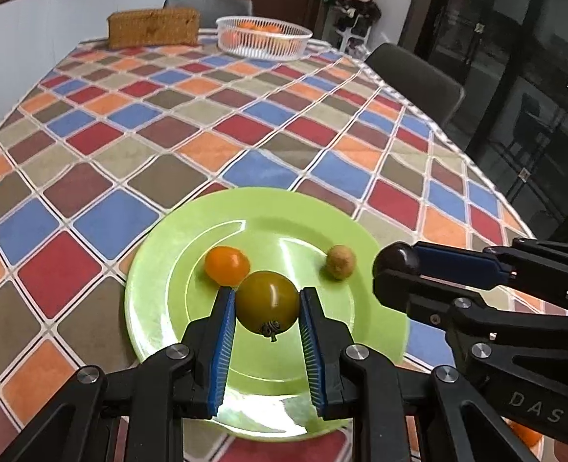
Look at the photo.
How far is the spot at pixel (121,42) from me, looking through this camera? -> 58.4 centimetres.
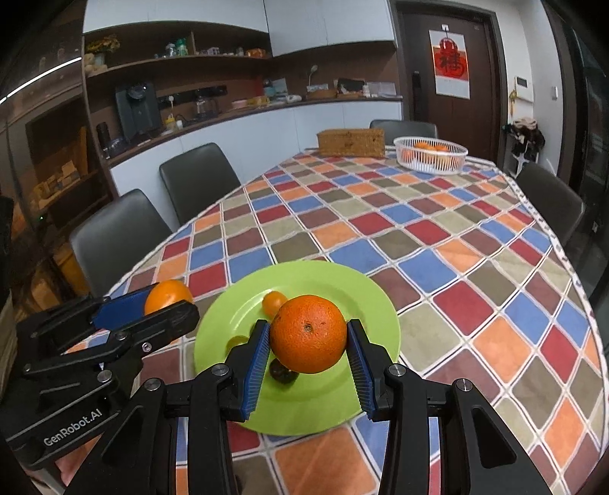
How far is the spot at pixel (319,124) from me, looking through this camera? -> 167.7 centimetres.
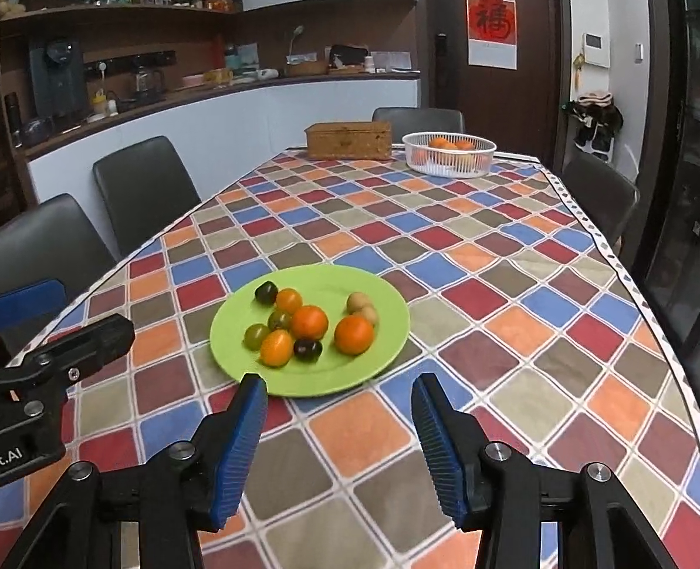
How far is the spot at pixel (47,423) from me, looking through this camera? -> 7.3 centimetres.
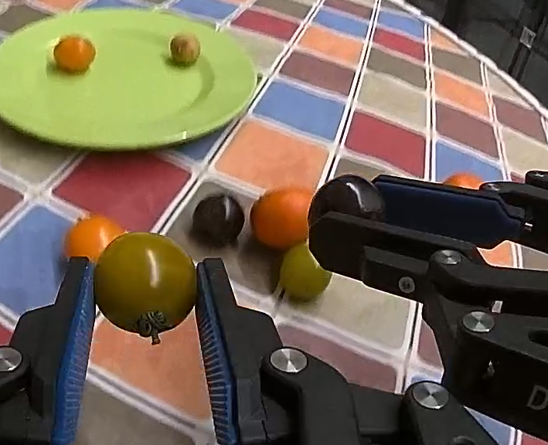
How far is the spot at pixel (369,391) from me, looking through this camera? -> 8.6 centimetres.
